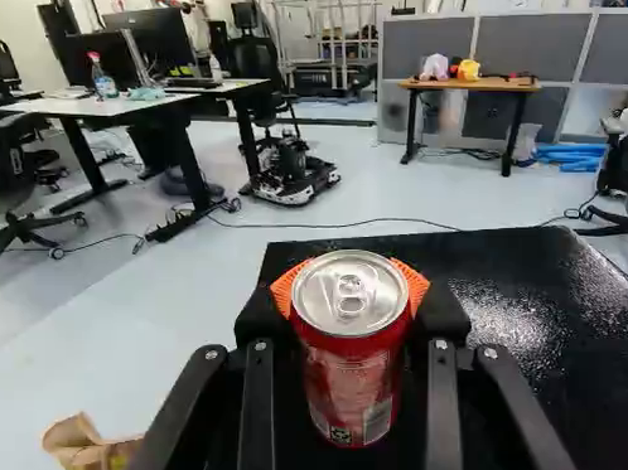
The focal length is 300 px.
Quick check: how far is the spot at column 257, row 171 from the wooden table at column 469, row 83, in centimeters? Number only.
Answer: 182.6
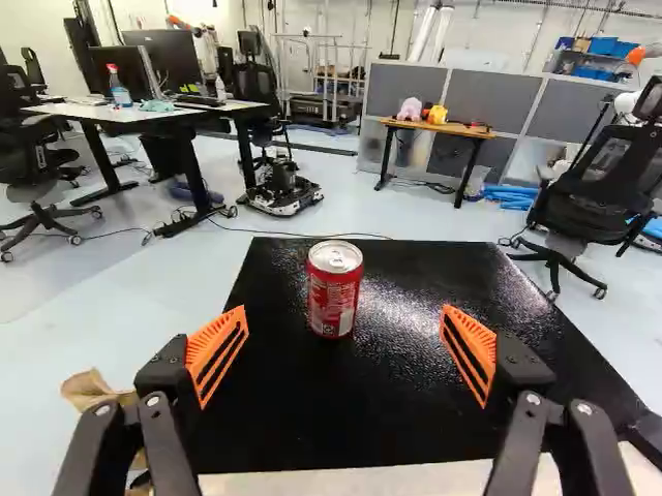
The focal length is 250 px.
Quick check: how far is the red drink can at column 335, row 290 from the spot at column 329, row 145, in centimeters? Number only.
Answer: 444.2
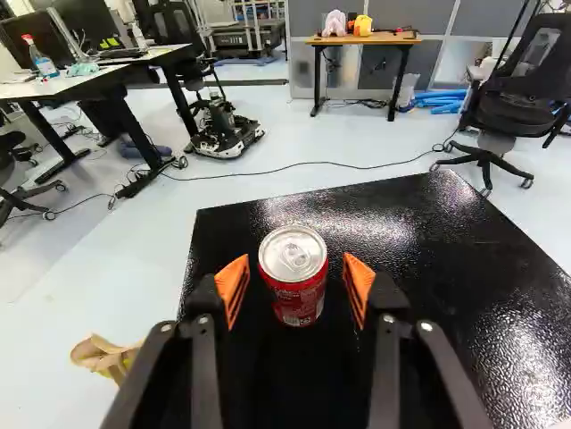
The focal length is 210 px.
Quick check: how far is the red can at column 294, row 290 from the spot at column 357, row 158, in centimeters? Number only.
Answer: 192.4
